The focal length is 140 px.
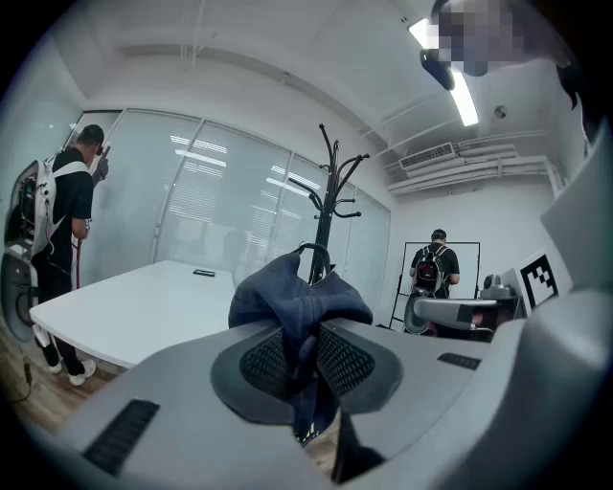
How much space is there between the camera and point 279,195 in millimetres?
1423

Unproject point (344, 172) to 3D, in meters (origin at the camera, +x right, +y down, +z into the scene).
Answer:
(0.555, -1.004, 1.835)

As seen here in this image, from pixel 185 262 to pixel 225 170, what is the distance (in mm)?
885

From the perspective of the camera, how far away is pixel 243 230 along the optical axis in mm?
1255

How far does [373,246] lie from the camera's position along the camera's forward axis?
212.3cm

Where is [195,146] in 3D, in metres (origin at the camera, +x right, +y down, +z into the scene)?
(-0.993, -0.905, 0.987)

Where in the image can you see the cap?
[299, 298]

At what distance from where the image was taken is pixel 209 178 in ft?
3.541

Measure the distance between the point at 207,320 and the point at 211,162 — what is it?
1326 mm

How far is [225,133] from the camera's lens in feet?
3.661

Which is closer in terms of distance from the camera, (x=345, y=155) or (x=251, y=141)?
(x=251, y=141)

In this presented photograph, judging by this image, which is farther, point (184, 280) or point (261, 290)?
point (184, 280)

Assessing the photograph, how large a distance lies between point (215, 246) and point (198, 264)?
0.214 meters

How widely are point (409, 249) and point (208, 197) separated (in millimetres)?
2734

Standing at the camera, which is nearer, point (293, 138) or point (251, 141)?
point (251, 141)

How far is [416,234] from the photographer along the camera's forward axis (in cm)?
197.8

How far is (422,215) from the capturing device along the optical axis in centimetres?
193.9

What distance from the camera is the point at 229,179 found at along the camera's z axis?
1.170 metres
